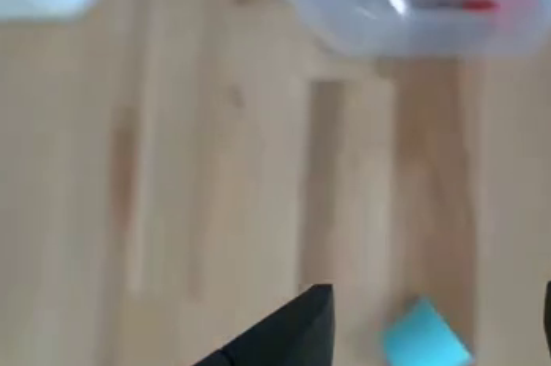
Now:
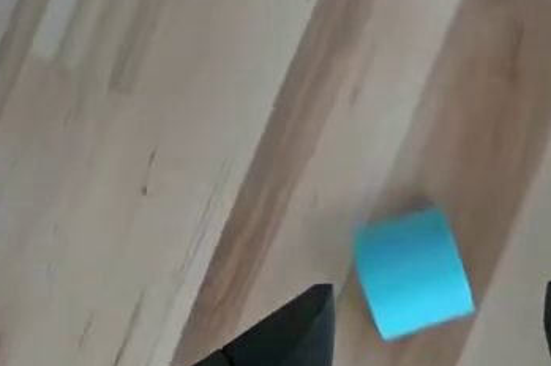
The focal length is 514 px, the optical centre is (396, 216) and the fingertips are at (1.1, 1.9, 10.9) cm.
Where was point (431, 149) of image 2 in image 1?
[408, 261]
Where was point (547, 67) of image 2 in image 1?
[462, 186]
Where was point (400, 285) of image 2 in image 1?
[418, 356]
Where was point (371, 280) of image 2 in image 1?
[399, 359]
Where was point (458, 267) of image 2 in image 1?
[450, 334]
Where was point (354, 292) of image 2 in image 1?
out of view
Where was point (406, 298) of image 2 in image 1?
[424, 362]
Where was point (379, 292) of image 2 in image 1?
[406, 365]
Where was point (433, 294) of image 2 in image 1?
[440, 353]
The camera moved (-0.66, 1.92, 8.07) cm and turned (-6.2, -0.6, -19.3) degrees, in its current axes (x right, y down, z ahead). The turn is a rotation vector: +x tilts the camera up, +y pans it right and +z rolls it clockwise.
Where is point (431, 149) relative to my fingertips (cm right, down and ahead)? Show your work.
In image 1: (408, 261)
Lens distortion: small
Corrected for the turn = (408, 261) rotated by (6.2, 0.6, 19.3) degrees = (407, 209)
Shift in y = 209 − 149 = 60 px
Pixels from centre = 209 − 216 = -7 px
Depth = (focal length × move down − pixels from centre × move ahead) ÷ shift = (514 × 1.92 − (-7) × 8.07) ÷ 60 = (986.88 − (-56.49)) ÷ 60 = 1043.37 ÷ 60 = 17.4 cm
Right of the camera = (x − centre x) × depth ÷ focal length = (431 − 396) × 17.4 ÷ 514 = 1.2 cm
Down from the camera = (y − centre y) × depth ÷ focal length = (149 − 216) × 17.4 ÷ 514 = -2.3 cm
Offset = (right, down, depth) − fingertips = (1.2, -2.3, 17.4) − (1.1, 1.9, 10.9) = (0.1, -4.2, 6.5) cm
Between the fingers? no
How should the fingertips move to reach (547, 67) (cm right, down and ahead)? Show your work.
In image 1: (462, 186)
Lens distortion: small
Corrected for the turn = (462, 186) rotated by (6.2, 0.6, 19.3) degrees = (484, 155)
Shift in y = 155 − 67 = 88 px
Pixels from centre = 155 − 216 = -61 px
Depth = (focal length × move down − pixels from centre × move ahead) ÷ shift = (514 × 1.92 − (-61) × 8.07) ÷ 88 = (986.88 − (-492.27)) ÷ 88 = 1479.15 ÷ 88 = 16.8 cm
Right of the camera = (x − centre x) × depth ÷ focal length = (547 − 396) × 16.8 ÷ 514 = 4.9 cm
Down from the camera = (y − centre y) × depth ÷ focal length = (67 − 216) × 16.8 ÷ 514 = -4.9 cm
Offset = (right, down, depth) − fingertips = (4.9, -4.9, 16.8) − (1.1, 1.9, 10.9) = (3.8, -6.8, 5.9) cm
Between the fingers? no
